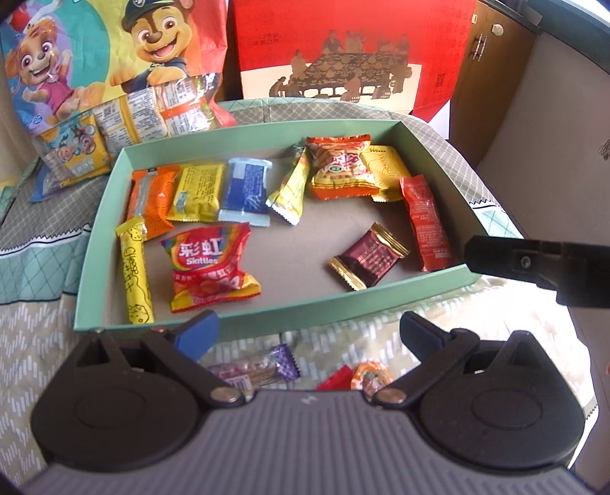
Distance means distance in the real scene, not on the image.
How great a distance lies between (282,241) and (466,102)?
3.404 feet

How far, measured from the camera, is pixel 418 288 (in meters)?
0.222

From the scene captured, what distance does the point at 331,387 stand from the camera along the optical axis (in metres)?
0.198

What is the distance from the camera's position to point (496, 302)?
252 mm

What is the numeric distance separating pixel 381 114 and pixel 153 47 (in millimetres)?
400

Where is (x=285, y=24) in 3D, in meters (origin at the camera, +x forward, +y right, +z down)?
(0.341, -0.034, -0.342)

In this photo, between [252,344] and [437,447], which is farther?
[252,344]

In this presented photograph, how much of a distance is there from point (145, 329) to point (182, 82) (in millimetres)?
313

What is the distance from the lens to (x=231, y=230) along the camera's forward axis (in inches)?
9.49

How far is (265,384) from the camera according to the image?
0.203m

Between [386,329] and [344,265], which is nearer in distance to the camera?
[386,329]

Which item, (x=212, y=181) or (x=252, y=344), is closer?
(x=252, y=344)

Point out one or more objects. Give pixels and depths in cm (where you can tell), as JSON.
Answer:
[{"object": "shallow green box", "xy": [343, 312], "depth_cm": 22.1}, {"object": "purple sweet", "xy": [267, 368], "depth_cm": 20.8}, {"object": "yellow cheese stick", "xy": [135, 270], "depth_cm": 22.5}, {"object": "dark brown wrapped chocolate", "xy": [368, 259], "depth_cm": 26.9}, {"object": "patterned cloth", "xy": [34, 366]}, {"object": "small orange packet", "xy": [372, 377], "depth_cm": 20.2}]

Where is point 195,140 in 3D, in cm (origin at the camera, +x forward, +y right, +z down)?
(31.4, -13.9, -12.8)

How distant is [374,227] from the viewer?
0.293m

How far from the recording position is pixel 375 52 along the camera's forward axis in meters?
0.417

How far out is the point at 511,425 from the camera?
40mm

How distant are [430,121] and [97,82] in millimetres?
716
